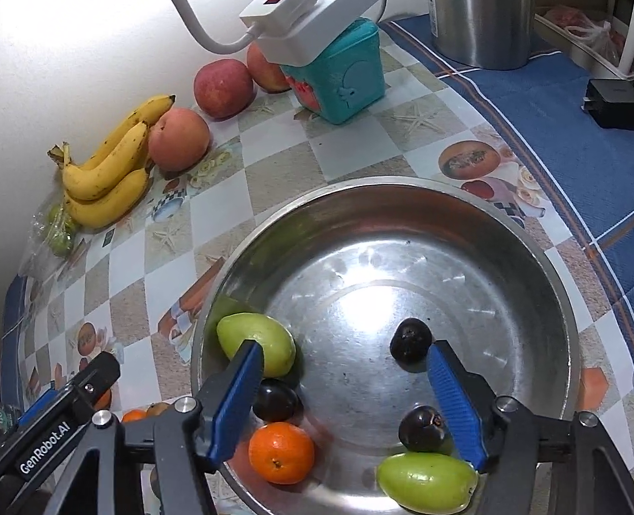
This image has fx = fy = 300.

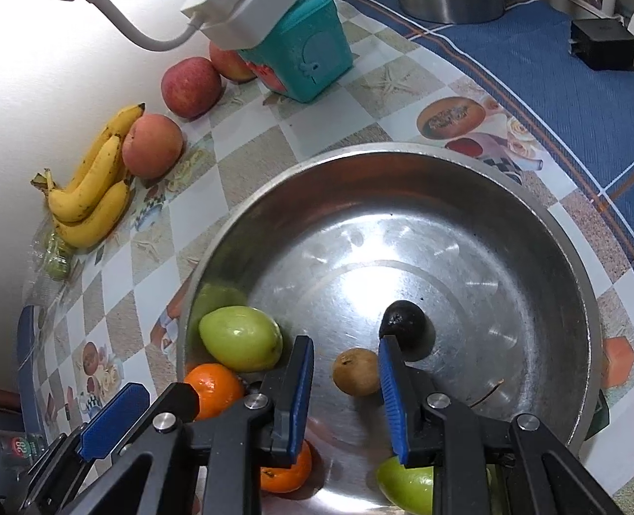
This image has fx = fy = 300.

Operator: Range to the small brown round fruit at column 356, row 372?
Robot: 0.139 m
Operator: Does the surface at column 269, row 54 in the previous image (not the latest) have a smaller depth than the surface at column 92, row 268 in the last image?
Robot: yes
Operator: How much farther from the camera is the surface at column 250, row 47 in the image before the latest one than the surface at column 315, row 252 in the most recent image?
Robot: 0.096 m
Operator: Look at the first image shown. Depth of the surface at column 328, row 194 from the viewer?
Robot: 0.199 m
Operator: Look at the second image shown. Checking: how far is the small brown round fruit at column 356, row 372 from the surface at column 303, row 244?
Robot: 0.092 m
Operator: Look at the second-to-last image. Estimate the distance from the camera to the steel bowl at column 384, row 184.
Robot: 0.189 m
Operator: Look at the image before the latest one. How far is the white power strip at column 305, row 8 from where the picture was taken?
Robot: 0.161 m
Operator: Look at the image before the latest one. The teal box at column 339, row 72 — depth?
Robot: 0.218 m
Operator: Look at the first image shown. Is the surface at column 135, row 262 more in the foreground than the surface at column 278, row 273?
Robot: no
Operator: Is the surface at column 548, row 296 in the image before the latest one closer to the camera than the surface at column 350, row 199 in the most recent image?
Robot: yes
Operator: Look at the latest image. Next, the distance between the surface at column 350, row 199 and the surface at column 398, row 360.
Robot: 0.115 m
